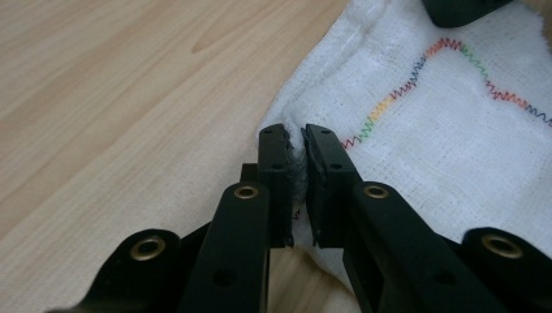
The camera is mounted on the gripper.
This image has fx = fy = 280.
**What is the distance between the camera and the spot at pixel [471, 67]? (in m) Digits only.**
0.120

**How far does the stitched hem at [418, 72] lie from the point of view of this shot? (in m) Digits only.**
0.117

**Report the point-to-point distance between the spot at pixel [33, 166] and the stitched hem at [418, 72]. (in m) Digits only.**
0.164

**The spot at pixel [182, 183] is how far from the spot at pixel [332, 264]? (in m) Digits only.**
0.065

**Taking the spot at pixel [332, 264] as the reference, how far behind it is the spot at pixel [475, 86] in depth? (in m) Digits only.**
0.026

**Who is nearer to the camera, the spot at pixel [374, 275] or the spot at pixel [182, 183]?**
spot at pixel [374, 275]

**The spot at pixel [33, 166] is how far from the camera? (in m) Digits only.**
0.116

